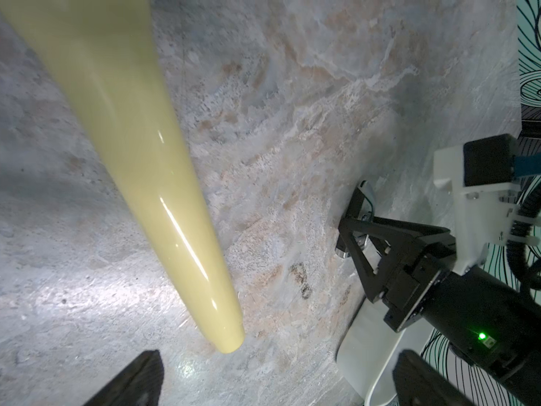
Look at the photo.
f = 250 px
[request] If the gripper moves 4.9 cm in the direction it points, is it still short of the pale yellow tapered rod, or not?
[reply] no
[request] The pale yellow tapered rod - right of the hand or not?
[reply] no
